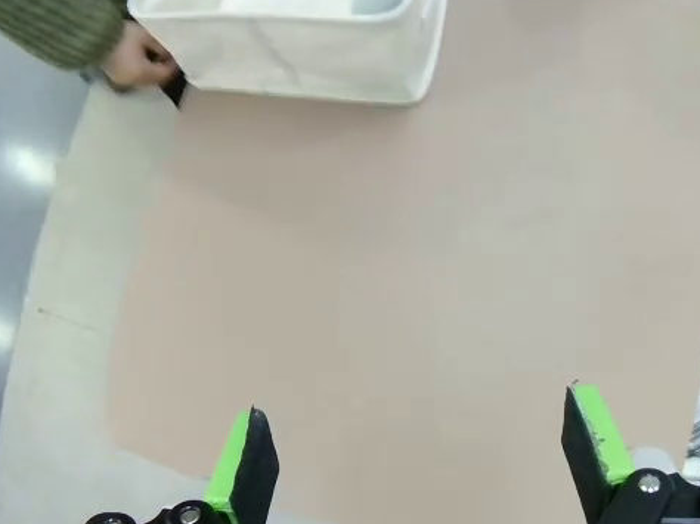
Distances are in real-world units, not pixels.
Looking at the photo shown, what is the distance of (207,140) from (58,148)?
1.509 meters

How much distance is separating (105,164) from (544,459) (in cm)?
164.8

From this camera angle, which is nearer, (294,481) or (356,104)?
(294,481)

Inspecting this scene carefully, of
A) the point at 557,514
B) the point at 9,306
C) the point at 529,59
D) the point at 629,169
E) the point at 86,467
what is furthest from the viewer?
the point at 9,306

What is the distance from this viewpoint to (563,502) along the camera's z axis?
1.403 feet

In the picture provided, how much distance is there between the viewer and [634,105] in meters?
0.485

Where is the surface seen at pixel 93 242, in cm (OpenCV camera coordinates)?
(-82.5, -6.1, 159.1)

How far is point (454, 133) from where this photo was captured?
51.5cm

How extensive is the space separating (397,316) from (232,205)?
20.6cm

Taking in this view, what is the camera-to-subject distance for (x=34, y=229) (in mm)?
1684

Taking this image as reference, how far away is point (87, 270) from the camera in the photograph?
1.573m

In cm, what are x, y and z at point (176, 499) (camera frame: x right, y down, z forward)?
(-49.5, 67.5, 136.6)

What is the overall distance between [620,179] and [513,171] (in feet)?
0.361

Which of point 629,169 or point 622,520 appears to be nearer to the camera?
point 622,520

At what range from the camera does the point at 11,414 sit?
153.8cm

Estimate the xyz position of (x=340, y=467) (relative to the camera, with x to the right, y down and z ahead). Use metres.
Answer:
(-0.009, 0.191, 0.473)

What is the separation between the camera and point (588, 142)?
488 mm

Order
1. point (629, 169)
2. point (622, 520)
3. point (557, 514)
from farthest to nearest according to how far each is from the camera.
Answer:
point (629, 169), point (557, 514), point (622, 520)

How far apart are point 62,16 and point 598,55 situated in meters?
0.639

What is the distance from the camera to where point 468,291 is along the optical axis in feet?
1.589

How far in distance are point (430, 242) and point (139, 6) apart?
37.3cm

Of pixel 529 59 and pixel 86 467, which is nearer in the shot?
pixel 529 59

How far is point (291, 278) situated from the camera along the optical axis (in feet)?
1.703
